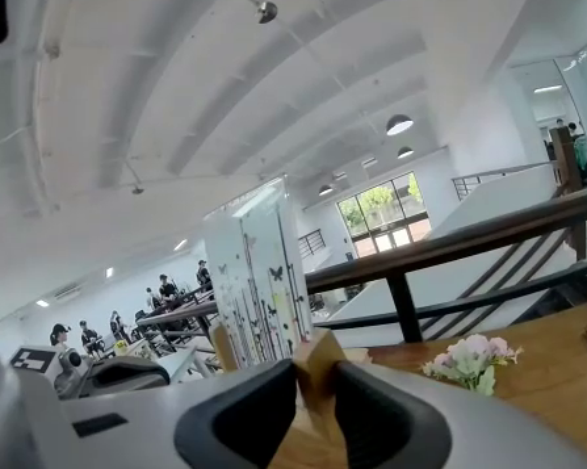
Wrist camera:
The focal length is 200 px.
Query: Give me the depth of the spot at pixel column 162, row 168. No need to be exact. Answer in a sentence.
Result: The spot at pixel column 162, row 168 has a depth from the camera of 394 cm.
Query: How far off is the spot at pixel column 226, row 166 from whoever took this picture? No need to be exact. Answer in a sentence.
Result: The distance from the camera to the spot at pixel column 226, row 166 is 500 cm.
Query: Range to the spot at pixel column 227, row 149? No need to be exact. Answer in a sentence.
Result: The spot at pixel column 227, row 149 appears at a camera distance of 438 cm.
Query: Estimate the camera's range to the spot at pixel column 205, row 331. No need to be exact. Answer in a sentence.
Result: The distance from the camera to the spot at pixel column 205, row 331 comes out to 132 cm.
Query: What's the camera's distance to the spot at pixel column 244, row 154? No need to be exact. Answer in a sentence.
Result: From the lens, the spot at pixel column 244, row 154 is about 481 cm away.
